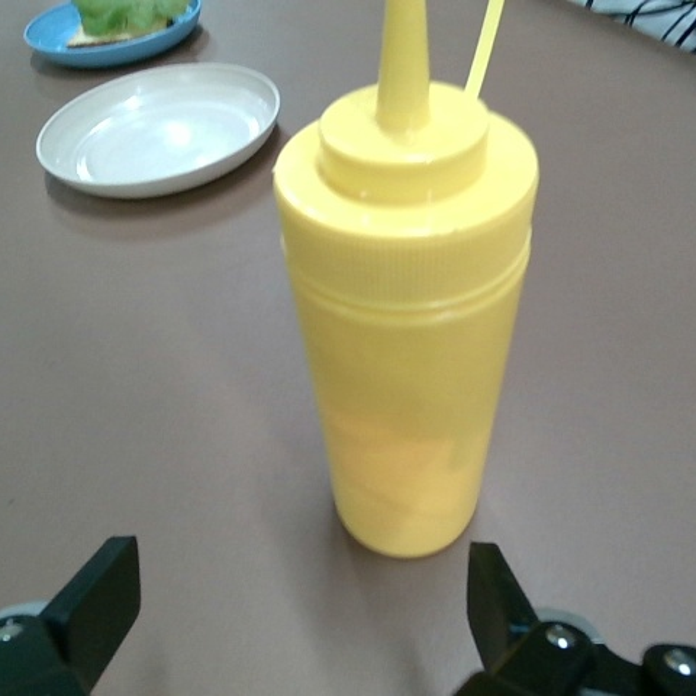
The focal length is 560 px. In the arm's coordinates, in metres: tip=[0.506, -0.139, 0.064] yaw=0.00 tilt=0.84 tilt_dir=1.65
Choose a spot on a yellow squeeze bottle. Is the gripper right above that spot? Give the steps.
Yellow squeeze bottle: at (405, 192)
Going straight down, the gripper lands at: (334, 623)
Gap right in the picture ~ 0.032 m
Gap up in the picture ~ 0.033 m
Picture right, in the arm's axes = (cos(yaw), sin(yaw)) = (cos(0.00), sin(0.00)) = (1.000, 0.000)
Picture up, in the arm's axes = (-sin(yaw), cos(yaw)) = (0.000, 1.000)
Move = gap right * picture right + gap up * picture up = 0.032 * (1.000, 0.000) + 0.033 * (0.000, 1.000) = (0.032, 0.033) m
New position = tip + move = (0.506, -0.139) + (0.032, 0.033) = (0.538, -0.106) m
Distance to move = sqrt(0.032**2 + 0.033**2) = 0.046 m
Lined up (within 0.02 m)? 0.046 >= 0.02, so no
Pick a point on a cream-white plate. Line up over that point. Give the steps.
Cream-white plate: at (160, 131)
Going straight down, the gripper lands at: (334, 623)
Gap right in the picture ~ -0.148 m
Gap up in the picture ~ 0.398 m
Picture right, in the arm's axes = (cos(yaw), sin(yaw)) = (cos(0.00), sin(0.00)) = (1.000, 0.000)
Picture up, in the arm's axes = (-sin(yaw), cos(yaw)) = (0.000, 1.000)
Move = gap right * picture right + gap up * picture up = -0.148 * (1.000, 0.000) + 0.398 * (0.000, 1.000) = (-0.148, 0.398) m
New position = tip + move = (0.506, -0.139) + (-0.148, 0.398) = (0.358, 0.259) m
Distance to move = sqrt((-0.148)**2 + 0.398**2) = 0.425 m
Lined up before moving (within 0.02 m)? 0.425 >= 0.02, so no
